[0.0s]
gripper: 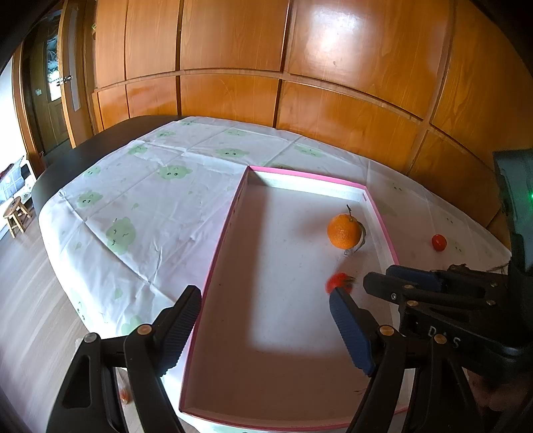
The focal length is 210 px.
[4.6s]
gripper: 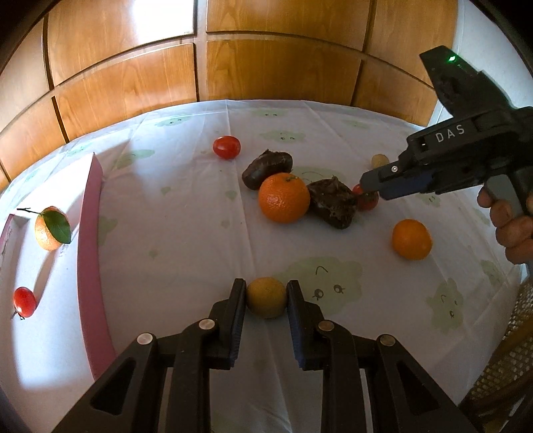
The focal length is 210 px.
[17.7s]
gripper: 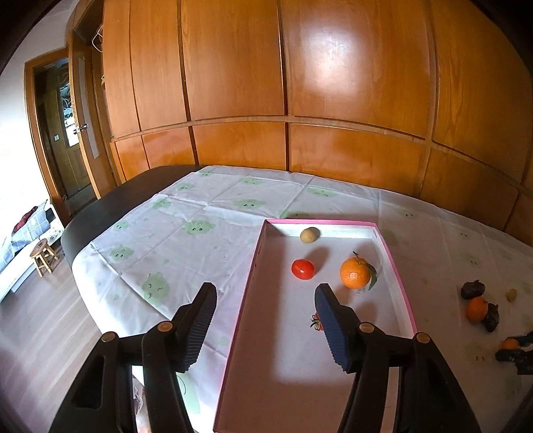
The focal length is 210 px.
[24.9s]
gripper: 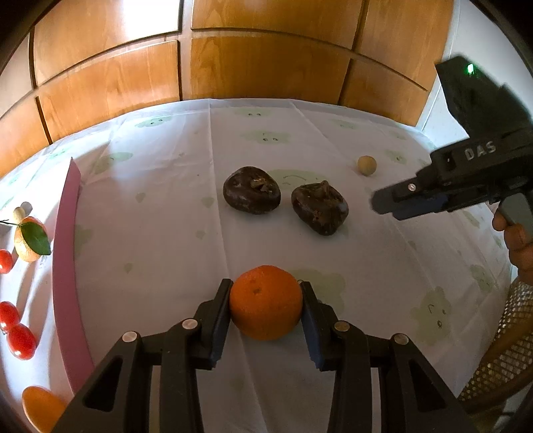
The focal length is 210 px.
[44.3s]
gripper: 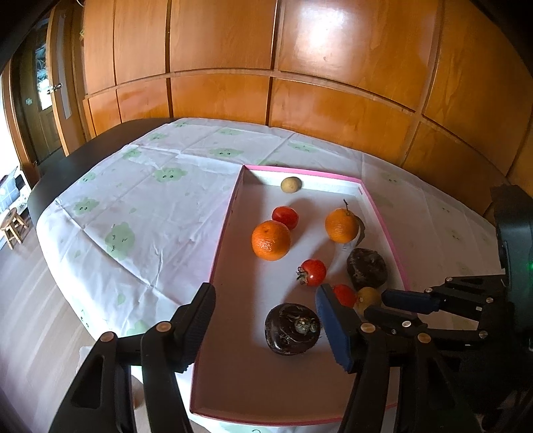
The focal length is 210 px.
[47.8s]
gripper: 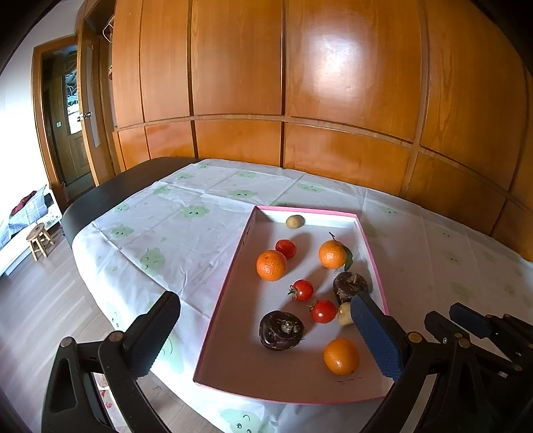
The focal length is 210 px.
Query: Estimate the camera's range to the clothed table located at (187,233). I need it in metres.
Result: 0.355 m
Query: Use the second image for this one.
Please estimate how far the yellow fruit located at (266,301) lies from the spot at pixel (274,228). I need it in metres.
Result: 0.067 m
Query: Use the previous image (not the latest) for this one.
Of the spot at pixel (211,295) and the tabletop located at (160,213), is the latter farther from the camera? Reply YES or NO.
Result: YES
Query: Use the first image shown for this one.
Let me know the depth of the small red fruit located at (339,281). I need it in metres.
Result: 0.189 m
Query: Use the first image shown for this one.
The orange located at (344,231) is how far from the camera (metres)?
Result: 0.210 m
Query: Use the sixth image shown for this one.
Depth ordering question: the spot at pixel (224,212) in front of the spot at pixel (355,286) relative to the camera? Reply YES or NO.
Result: NO
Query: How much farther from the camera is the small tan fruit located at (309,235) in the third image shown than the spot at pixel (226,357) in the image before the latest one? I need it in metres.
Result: 0.165 m
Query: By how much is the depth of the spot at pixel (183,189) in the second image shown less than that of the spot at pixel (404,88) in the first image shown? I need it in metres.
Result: 0.123 m
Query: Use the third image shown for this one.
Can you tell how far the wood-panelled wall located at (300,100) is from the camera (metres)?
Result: 0.444 m
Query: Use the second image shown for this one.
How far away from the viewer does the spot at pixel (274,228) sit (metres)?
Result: 0.156 m
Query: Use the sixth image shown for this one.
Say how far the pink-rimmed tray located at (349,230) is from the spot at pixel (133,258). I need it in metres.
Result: 0.386 m
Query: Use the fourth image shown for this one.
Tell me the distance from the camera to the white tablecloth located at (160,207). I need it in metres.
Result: 0.156 m
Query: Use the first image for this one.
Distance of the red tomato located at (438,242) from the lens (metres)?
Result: 0.248 m
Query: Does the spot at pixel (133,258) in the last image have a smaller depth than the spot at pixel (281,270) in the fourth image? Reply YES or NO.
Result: NO
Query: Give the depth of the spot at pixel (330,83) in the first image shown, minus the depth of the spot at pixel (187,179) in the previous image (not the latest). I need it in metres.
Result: 0.069 m
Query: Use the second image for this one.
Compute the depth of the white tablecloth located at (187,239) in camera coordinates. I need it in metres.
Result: 0.142 m
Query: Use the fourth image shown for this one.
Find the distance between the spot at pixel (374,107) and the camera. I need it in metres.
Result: 0.451 m
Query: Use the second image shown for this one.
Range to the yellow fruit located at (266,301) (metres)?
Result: 0.102 m
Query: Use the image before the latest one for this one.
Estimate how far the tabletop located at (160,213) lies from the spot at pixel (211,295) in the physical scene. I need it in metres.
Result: 0.193 m
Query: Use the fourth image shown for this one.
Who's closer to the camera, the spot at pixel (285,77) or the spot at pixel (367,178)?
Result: the spot at pixel (367,178)
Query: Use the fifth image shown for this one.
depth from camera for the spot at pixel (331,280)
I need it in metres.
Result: 0.200 m
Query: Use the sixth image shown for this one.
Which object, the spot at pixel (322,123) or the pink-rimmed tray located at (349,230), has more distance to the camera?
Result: the spot at pixel (322,123)
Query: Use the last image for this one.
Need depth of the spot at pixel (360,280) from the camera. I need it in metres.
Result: 0.231 m
